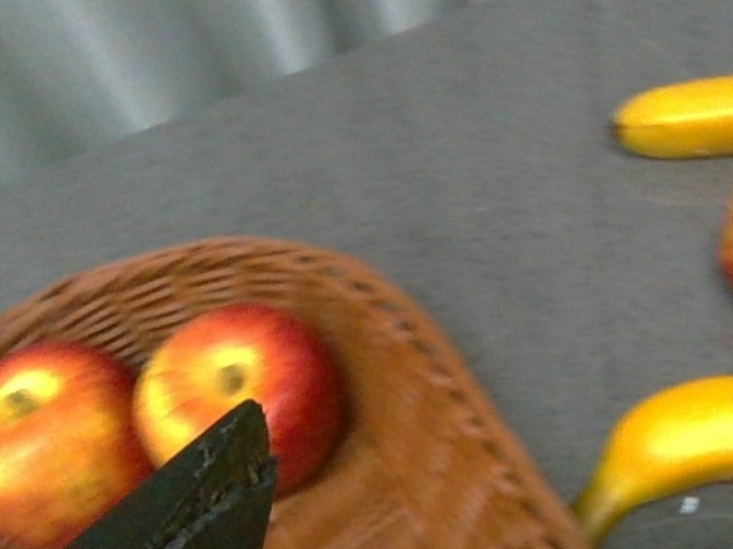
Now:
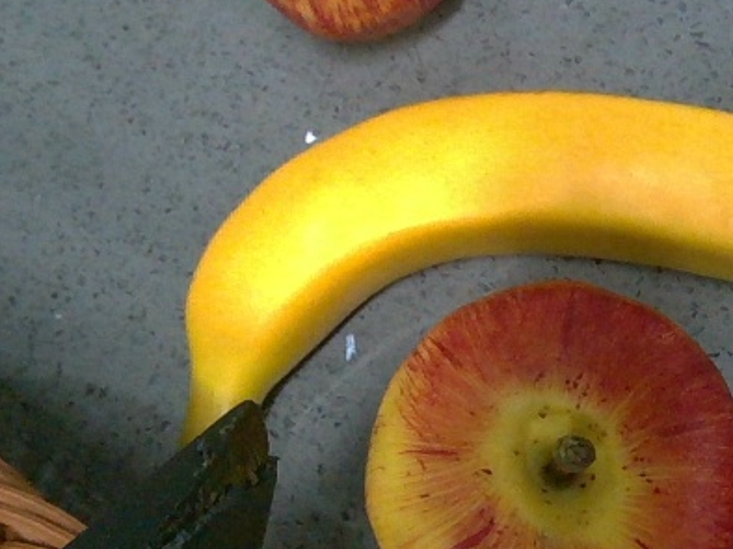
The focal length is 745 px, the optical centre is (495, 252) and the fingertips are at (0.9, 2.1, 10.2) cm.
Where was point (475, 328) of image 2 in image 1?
out of view
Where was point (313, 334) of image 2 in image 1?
[678, 486]
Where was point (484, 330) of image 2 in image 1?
out of view
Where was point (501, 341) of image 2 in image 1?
out of view
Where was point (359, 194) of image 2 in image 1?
out of view
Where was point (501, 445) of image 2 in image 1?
out of view
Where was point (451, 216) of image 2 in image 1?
out of view
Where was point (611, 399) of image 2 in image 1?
out of view
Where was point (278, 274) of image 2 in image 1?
[686, 440]
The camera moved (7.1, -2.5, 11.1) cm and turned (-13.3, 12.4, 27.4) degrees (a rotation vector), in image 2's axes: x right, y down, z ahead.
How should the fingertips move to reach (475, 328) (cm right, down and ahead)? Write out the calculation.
Match in image 1: out of view, so can't triangulate
Depth ≈ 12.9 cm
Right of the camera = (x - centre x) * depth / focal length = (475 - 495) * 12.9 / 745 = -0.3 cm
Down from the camera = (y - centre y) * depth / focal length = (328 - 252) * 12.9 / 745 = 1.3 cm
From the fingertips = (right, down, depth) - fingertips = (-0.3, 1.3, 12.9) - (0.9, 2.1, 10.2) = (-1.2, -0.8, 2.7) cm
Would the fingertips close on that exact spot? no
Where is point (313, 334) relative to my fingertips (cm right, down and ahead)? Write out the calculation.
Match in image 1: (678, 486)
Lens distortion: small
Without the rotation = (678, 486) rotated by (13.3, -12.4, -27.4) degrees = (556, 241)
Parallax in x = 556 - 313 = 243 px
Pixels from centre = 556 - 495 = 61 px
Depth = (focal length * move right - pixels from centre * move ahead) / parallax = (745 * 7.1 - 61 * 11.1) / 243 = (5289.5 - 677.1) / 243 = 4612.4 / 243 = 19.0 cm
Right of the camera = (x - centre x) * depth / focal length = (313 - 495) * 19.0 / 745 = -4.6 cm
Down from the camera = (y - centre y) * depth / focal length = (334 - 252) * 19.0 / 745 = 2.1 cm
From the fingertips = (right, down, depth) - fingertips = (-4.6, 2.1, 19.0) - (0.9, 2.1, 10.2) = (-5.5, 0.0, 8.8) cm
Would the fingertips close on that exact spot? no
